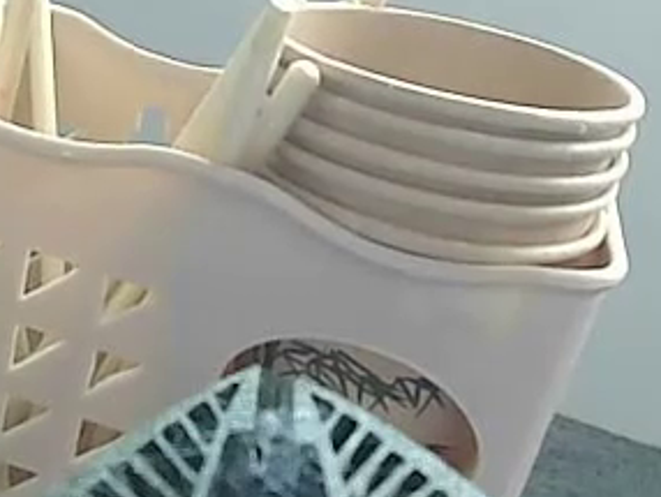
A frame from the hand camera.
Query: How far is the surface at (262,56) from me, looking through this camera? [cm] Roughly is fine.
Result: Roughly 17 cm from the viewpoint.
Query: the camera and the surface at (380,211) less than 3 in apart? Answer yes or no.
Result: No.
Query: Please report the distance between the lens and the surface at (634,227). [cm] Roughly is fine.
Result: Estimated at 45 cm.
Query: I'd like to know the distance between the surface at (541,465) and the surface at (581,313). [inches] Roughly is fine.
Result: Best guess: 10 in.
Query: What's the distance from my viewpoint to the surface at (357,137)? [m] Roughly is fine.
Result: The depth is 0.17 m.
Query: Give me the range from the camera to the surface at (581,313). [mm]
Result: The surface at (581,313) sits about 181 mm away.
